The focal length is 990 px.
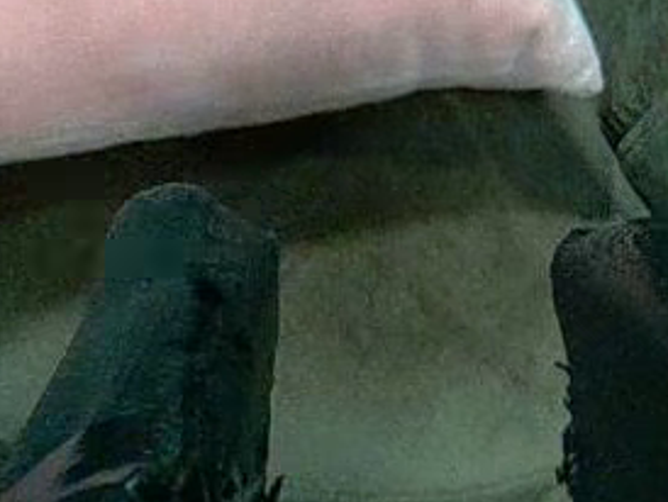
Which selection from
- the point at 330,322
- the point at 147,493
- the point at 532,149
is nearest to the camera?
the point at 147,493

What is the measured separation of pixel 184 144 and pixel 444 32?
0.384ft

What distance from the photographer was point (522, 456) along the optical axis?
0.37m

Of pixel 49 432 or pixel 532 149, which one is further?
pixel 532 149

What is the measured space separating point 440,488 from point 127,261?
30.0 cm

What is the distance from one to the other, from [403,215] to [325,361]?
6.8 centimetres

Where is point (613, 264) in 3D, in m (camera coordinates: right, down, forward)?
(0.025, 0.001, 0.088)

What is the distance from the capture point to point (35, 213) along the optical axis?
36.3 cm

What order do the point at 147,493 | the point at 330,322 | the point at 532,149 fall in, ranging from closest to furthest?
1. the point at 147,493
2. the point at 330,322
3. the point at 532,149

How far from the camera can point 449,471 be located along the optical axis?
0.36m

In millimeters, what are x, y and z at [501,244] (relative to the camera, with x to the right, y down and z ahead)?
(66, -3, 394)

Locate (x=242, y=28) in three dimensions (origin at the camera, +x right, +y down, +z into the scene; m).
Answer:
(-0.028, -0.068, 0.300)

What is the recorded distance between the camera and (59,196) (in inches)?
14.46

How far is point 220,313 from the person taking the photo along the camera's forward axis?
0.247ft

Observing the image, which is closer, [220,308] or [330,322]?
[220,308]

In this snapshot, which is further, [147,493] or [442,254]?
[442,254]

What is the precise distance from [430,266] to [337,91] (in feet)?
0.27

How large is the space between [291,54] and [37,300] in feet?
0.41

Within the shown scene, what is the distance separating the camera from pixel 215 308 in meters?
0.07

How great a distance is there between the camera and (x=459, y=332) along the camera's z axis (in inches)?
14.75

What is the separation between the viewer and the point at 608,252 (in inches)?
3.58

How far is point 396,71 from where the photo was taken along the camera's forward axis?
33.6cm

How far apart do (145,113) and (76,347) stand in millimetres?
250
